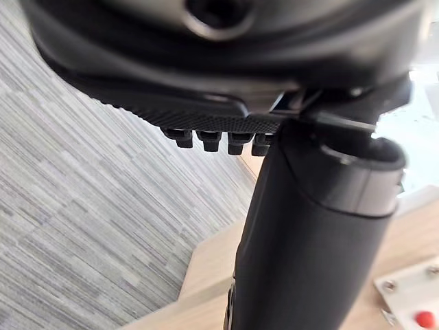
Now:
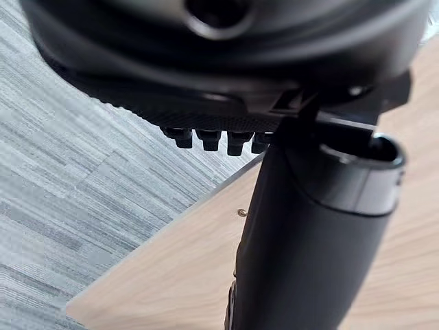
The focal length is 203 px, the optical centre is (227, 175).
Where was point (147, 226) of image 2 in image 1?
[94, 292]
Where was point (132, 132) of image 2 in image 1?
[99, 179]
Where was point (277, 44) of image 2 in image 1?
on the gripper
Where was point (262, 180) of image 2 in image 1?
on the gripper
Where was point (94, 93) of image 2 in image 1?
on the gripper
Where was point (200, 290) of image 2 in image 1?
out of view
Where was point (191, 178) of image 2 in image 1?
[157, 231]
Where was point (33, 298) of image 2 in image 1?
out of view
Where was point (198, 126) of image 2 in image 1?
on the gripper
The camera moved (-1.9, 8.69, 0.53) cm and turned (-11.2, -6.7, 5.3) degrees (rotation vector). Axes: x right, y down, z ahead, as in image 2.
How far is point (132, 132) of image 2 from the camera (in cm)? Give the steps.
Same point in image 1: (99, 179)
Lens distortion: small
Without the rotation = (99, 179) rotated by (11.2, 6.7, -5.3) degrees = (128, 150)
Parallax in y = 150 - 132 = 18 px
Pixels from centre = 150 - 175 = -25 px
Depth = (focal length * move down - pixels from centre * move ahead) / parallax = (203 * 8.69 - (-25) * 0.53) / 18 = (1764.07 - (-13.25)) / 18 = 1777.32 / 18 = 98.7 cm
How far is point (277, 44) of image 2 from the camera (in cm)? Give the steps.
Same point in image 1: it moves with the camera, so can't triangulate
Depth by eye ≈ 4.0 cm
